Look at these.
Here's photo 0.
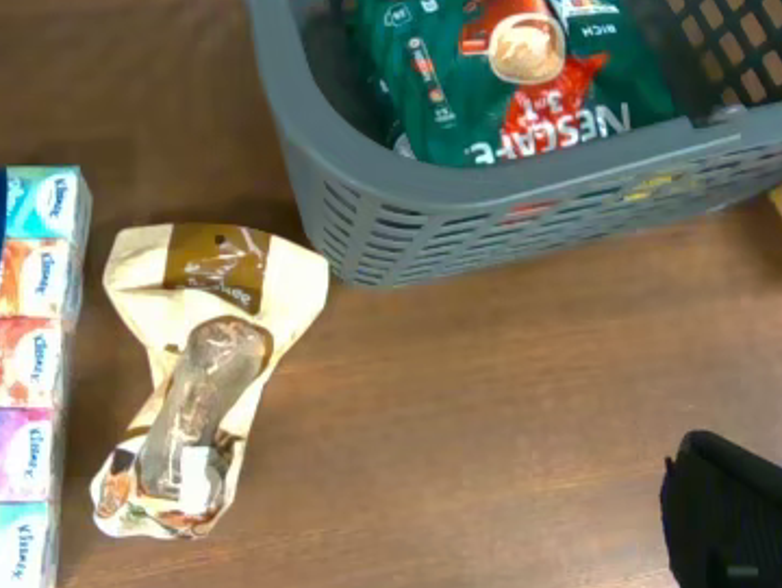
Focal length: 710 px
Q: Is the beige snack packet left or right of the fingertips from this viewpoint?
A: left
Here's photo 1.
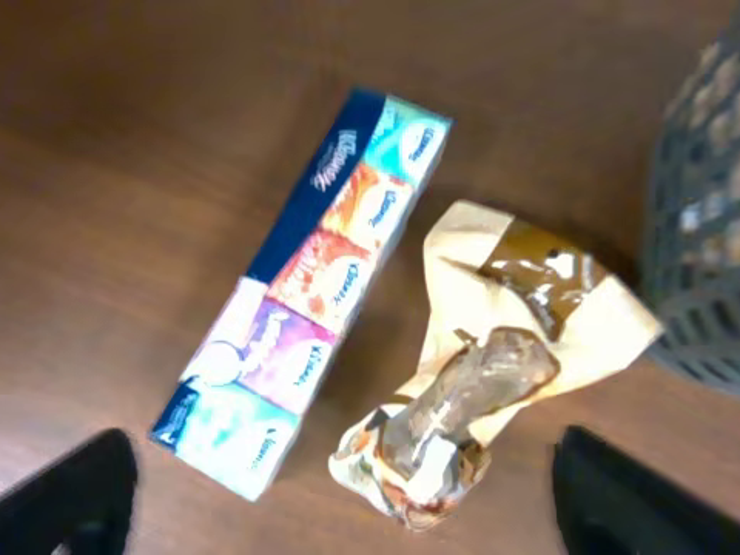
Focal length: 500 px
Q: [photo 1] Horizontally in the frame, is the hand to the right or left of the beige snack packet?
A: left
